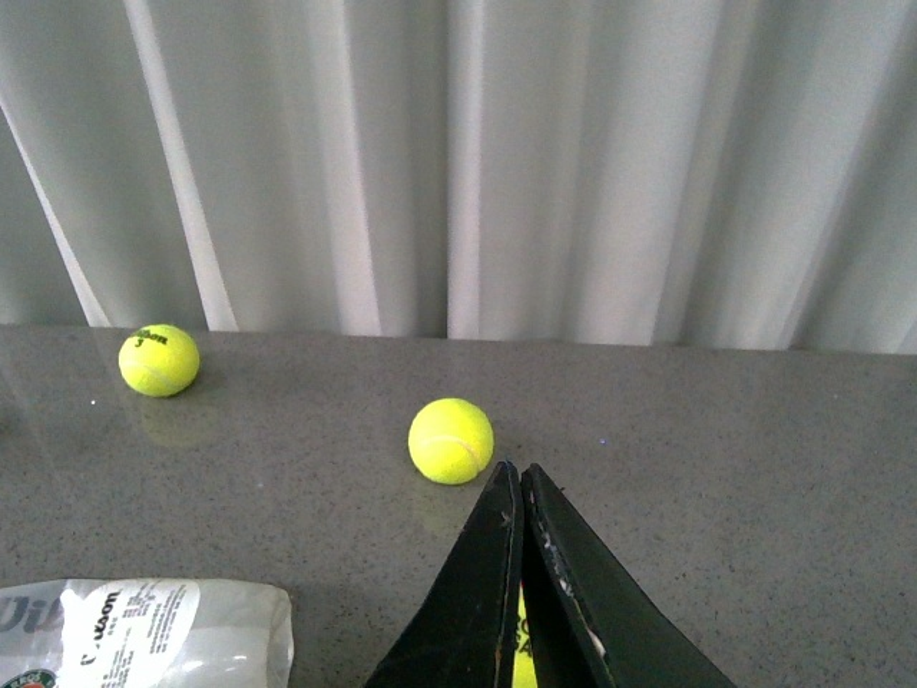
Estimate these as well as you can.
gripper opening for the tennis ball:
2.6 inches
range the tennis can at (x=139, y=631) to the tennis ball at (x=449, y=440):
8.9 inches
